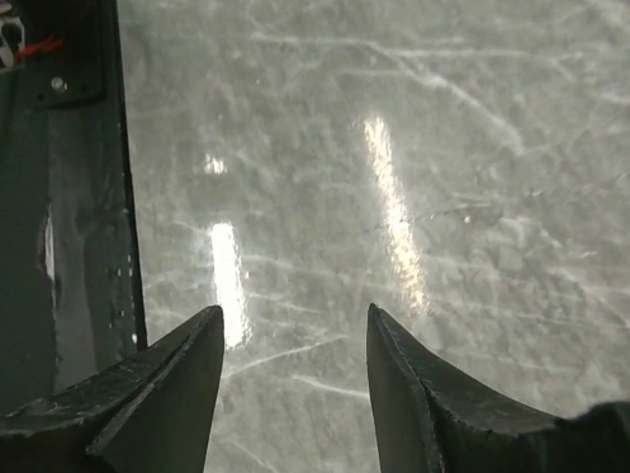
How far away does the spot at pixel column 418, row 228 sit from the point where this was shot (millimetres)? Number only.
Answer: 378
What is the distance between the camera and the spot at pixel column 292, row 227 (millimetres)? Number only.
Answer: 388
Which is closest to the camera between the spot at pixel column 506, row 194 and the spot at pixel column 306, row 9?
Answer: spot at pixel column 506, row 194
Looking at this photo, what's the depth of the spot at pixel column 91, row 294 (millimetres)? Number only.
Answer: 383
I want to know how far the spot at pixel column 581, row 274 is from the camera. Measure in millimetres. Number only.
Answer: 357
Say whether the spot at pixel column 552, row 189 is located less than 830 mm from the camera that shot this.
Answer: yep
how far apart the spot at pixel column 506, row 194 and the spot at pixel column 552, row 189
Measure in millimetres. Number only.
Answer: 34
